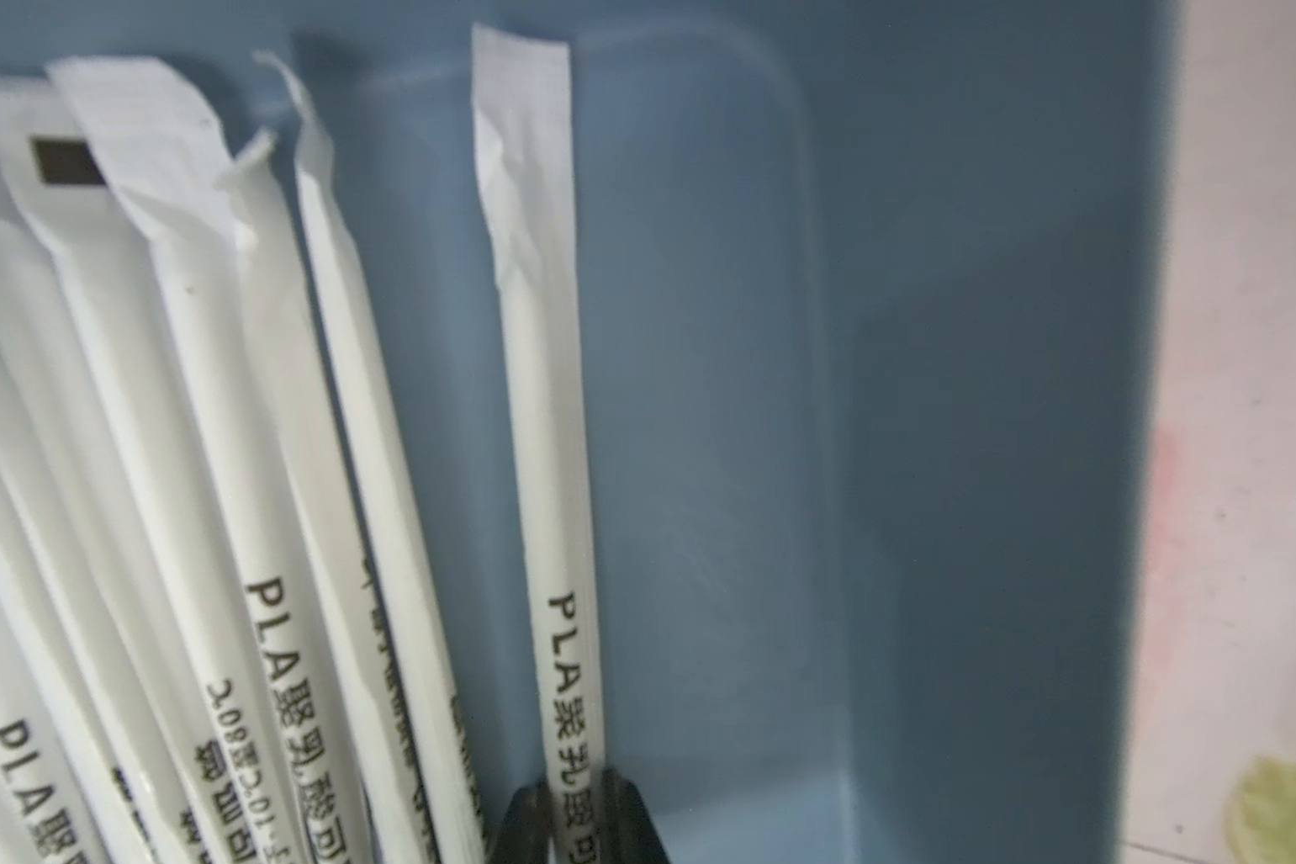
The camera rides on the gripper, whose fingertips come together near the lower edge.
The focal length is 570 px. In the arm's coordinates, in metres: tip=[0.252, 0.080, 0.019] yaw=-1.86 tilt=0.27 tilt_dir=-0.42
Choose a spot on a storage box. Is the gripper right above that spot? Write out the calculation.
Storage box: at (905, 526)
Spot straight below the gripper: (570, 821)
Gap right in the image ≈ 0.046 m
Gap up in the image ≈ 0.049 m
Image right, in the arm's axes = (cos(yaw), sin(yaw)) = (cos(-1.86), sin(-1.86)) = (-0.285, -0.958)
Image up, in the arm's axes = (-sin(yaw), cos(yaw)) = (0.958, -0.285)
Move = gap right × image right + gap up × image up = 0.046 × (-0.285, -0.958) + 0.049 × (0.958, -0.285) = (0.034, -0.058) m
Goal = tip + move = (0.252, 0.080) + (0.034, -0.058) = (0.286, 0.022) m
Length of the move = √(0.034² + (-0.058)²) = 0.067 m
Lined up (within 0.02 m)? 0.067 ≥ 0.02, so no
